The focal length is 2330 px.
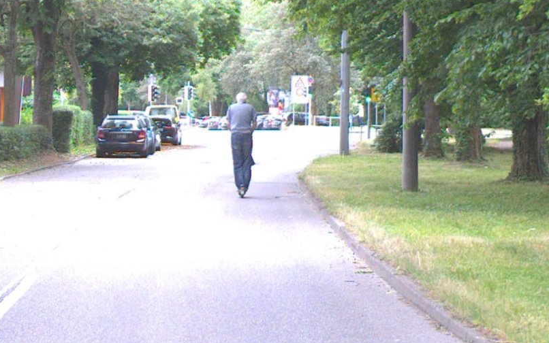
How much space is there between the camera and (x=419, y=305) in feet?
62.9

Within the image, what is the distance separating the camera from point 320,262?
81.0ft

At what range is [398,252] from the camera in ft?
78.7

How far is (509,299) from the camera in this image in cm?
1715

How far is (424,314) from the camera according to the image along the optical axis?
717 inches

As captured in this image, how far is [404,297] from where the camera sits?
1998cm

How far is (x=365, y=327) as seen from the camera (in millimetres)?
16948

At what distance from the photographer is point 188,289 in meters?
20.3
